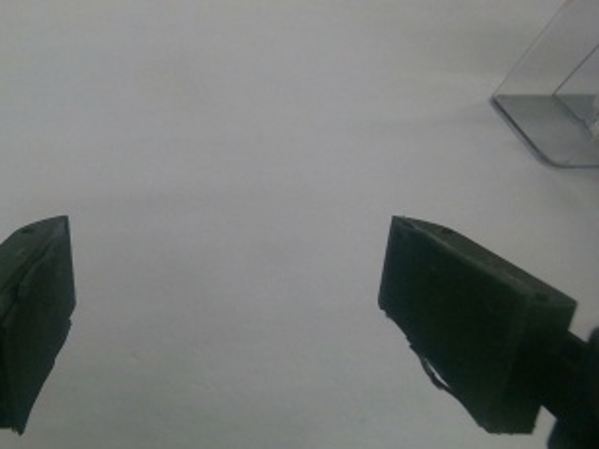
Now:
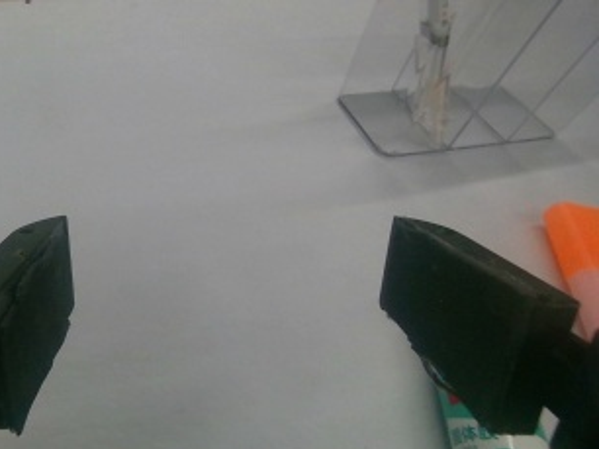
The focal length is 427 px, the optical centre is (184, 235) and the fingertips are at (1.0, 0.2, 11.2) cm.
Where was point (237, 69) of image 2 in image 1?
[376, 59]
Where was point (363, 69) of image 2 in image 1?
[526, 70]
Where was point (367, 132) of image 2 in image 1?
[529, 138]
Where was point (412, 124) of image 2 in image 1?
[586, 135]
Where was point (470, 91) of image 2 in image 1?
out of view
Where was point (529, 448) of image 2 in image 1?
out of view
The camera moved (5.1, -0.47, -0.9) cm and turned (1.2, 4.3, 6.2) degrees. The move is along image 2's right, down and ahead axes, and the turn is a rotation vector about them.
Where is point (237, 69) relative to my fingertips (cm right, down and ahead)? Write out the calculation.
Match in image 1: (376, 59)
Lens distortion: small
Without the rotation = (376, 59) rotated by (-1.2, -4.3, -6.2) degrees = (319, 57)
Shift in x = 319 - 237 = 82 px
Pixels from centre = 319 - 184 = 135 px
Depth = (focal length · move right - pixels from centre · move ahead) / shift = (427 · 5.1 - 135 · (-0.9)) / 82 = (2177.7 - (-121.5)) / 82 = 2299.2 / 82 = 28.0 cm
Right of the camera = (x - centre x) · depth / focal length = (237 - 184) · 28.0 / 427 = 3.5 cm
Down from the camera = (y - centre y) · depth / focal length = (69 - 235) · 28.0 / 427 = -10.9 cm
From the fingertips = (right, down, depth) - fingertips = (3.5, -10.9, 28.0) - (1.0, 0.2, 11.2) = (2.5, -11.1, 16.8) cm
Between the fingers? no
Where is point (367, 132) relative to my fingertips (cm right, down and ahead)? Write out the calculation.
Match in image 1: (529, 138)
Lens distortion: small
Without the rotation = (529, 138) rotated by (-1.2, -4.3, -6.2) degrees = (466, 119)
Shift in x = 466 - 367 = 99 px
Pixels from centre = 466 - 184 = 282 px
Depth = (focal length · move right - pixels from centre · move ahead) / shift = (427 · 5.1 - 282 · (-0.9)) / 99 = (2177.7 - (-253.8)) / 99 = 2431.5 / 99 = 24.6 cm
Right of the camera = (x - centre x) · depth / focal length = (367 - 184) · 24.6 / 427 = 10.5 cm
Down from the camera = (y - centre y) · depth / focal length = (132 - 235) · 24.6 / 427 = -5.9 cm
From the fingertips = (right, down, depth) - fingertips = (10.5, -5.9, 24.6) - (1.0, 0.2, 11.2) = (9.5, -6.1, 13.4) cm
Between the fingers? no
